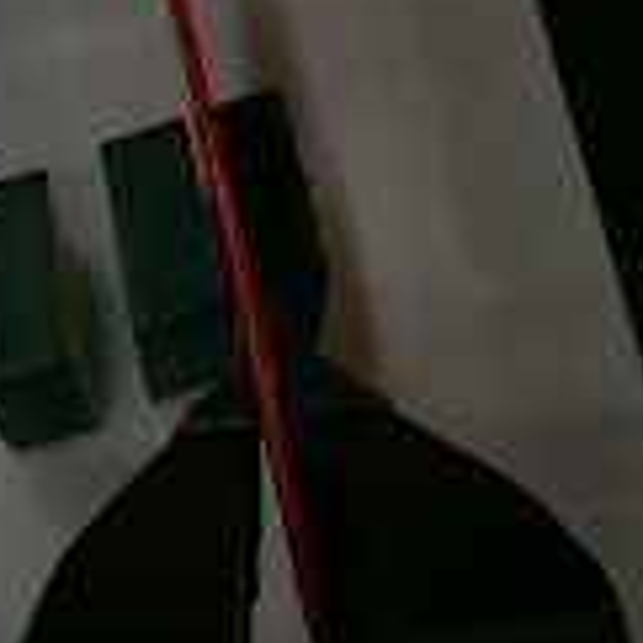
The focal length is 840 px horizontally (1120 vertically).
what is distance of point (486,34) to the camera 24.6 cm.
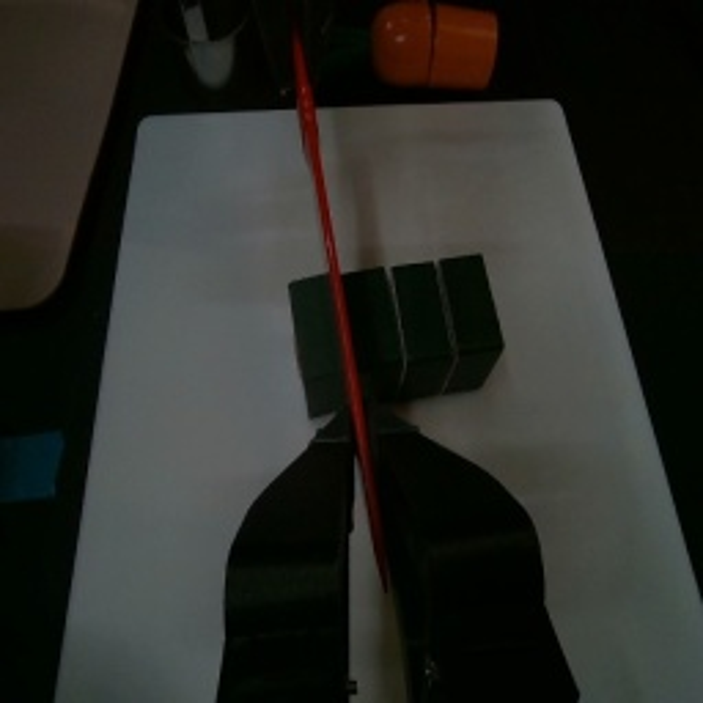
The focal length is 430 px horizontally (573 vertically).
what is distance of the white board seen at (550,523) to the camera 20.6 cm.
